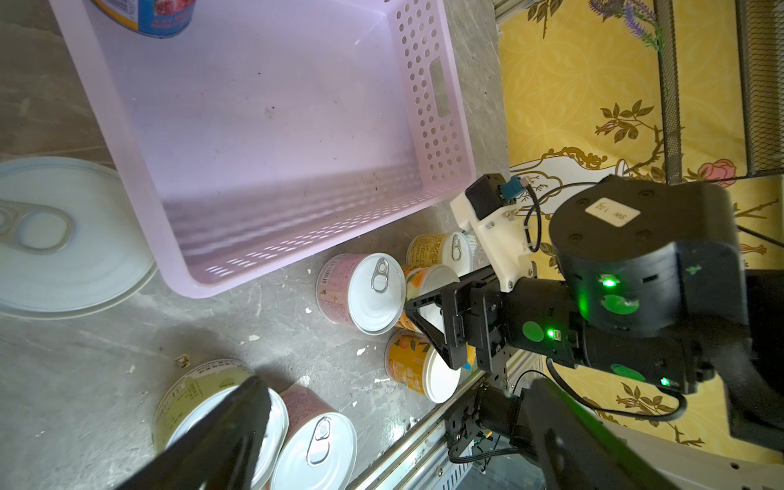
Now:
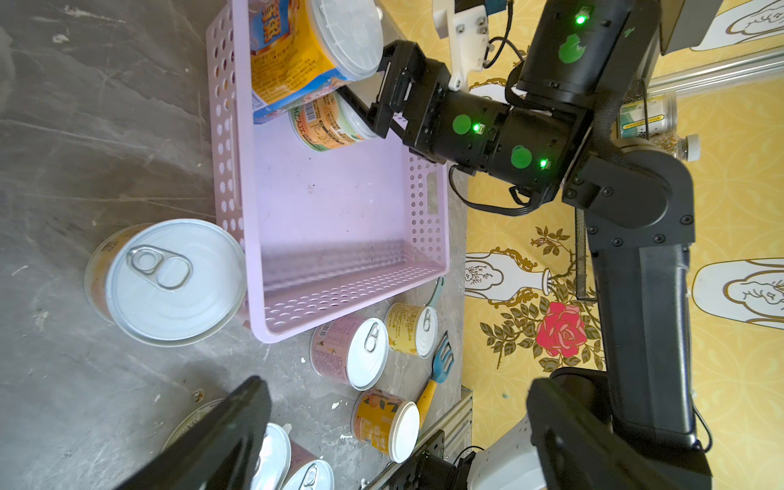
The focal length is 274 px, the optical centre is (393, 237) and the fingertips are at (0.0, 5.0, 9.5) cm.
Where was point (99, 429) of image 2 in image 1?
[71, 406]
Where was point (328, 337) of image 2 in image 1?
[329, 284]
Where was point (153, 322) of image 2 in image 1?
[43, 294]
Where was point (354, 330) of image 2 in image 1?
[351, 271]
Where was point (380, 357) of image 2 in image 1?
[396, 295]
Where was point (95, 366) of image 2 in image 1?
[41, 346]
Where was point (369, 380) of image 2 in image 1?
[387, 322]
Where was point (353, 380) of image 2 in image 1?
[361, 325]
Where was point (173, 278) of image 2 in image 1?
[46, 237]
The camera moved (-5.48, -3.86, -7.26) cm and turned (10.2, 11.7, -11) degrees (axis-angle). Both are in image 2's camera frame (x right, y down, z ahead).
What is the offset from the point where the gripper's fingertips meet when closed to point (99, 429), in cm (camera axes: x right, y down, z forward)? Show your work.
Match in image 1: (71, 406)
Lens distortion: small
With the camera's turn undone = (71, 406) rotated by (-10.2, -11.7, 11) degrees = (-240, 459)
Disparity in x = -240 - 99 = -339 px
Pixels from centre = -240 - 393 = -633 px
Depth = (focal length × move right - pixels from centre × move ahead) / disparity = (274 × (-5.48) - (-633) × (-7.26)) / (-339) = (-1501.52 - 4595.58) / (-339) = -6097.1 / (-339) = 18.0 cm
Right of the camera ≈ -19.4 cm
Down from the camera ≈ 11.8 cm
Offset = (right, down, depth) - fingertips = (-19.4, 11.8, 18.0) - (0.0, 5.0, 9.5) = (-19.4, 6.8, 8.5) cm
Would closing now pinch that exact spot? no
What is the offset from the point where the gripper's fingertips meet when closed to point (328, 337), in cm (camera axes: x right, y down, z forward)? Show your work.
Match in image 1: (329, 284)
Lens distortion: small
With the camera's turn undone = (329, 284) rotated by (-10.2, -11.7, 11) degrees = (248, 321)
Disparity in x = 248 - 328 = -80 px
Pixels from centre = 248 - 393 = -145 px
Depth = (focal length × move right - pixels from centre × move ahead) / disparity = (274 × (-5.48) - (-145) × (-7.26)) / (-80) = (-1501.52 - 1052.7) / (-80) = -2554.22 / (-80) = 31.9 cm
Right of the camera ≈ -7.7 cm
Down from the camera ≈ 10.9 cm
Offset = (right, down, depth) - fingertips = (-7.7, 10.9, 31.9) - (0.0, 5.0, 9.5) = (-7.7, 5.9, 22.4) cm
Would closing now pinch that exact spot? no
